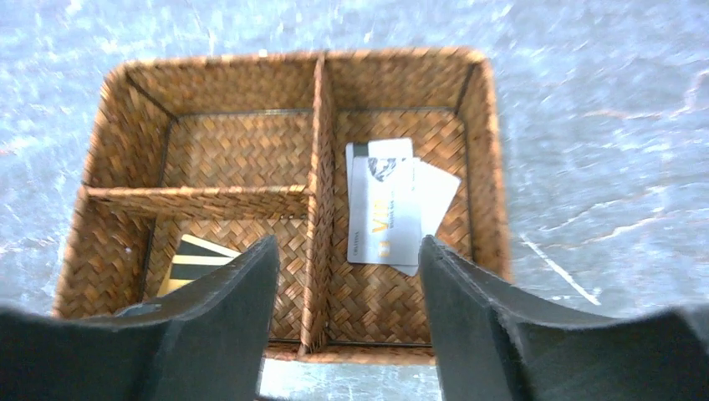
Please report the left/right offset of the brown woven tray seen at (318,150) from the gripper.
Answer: 0.8 inches to the left.
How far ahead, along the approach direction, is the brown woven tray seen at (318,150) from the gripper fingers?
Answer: About 3.4 inches.
